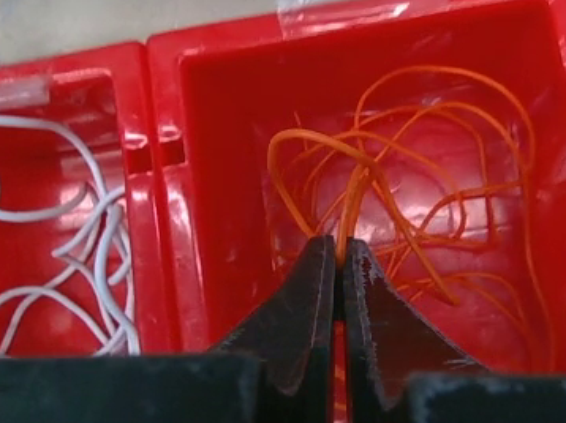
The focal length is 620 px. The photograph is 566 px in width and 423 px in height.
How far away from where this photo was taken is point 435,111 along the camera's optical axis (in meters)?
0.23

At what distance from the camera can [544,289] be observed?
19.9 centimetres

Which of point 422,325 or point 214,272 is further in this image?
point 214,272

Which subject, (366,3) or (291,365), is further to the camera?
(366,3)

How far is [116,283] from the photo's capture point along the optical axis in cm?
24.7

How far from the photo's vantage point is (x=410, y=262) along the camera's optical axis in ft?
0.76

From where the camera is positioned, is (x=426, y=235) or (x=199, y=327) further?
(x=426, y=235)

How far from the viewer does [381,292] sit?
4.15 inches

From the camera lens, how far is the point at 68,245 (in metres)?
0.23

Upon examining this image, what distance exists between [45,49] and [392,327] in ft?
0.76

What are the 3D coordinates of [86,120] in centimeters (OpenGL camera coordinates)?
(-6.0, 2.8, -19.8)

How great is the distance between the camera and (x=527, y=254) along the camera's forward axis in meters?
0.21

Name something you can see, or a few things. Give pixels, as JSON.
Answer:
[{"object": "orange cables", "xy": [429, 171]}]

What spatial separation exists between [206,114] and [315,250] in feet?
0.22

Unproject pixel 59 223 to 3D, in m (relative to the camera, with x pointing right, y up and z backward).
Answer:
(-0.088, -0.004, -0.257)

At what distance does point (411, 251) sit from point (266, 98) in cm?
8.1

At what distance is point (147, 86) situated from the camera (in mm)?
174

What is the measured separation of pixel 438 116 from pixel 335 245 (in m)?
0.12
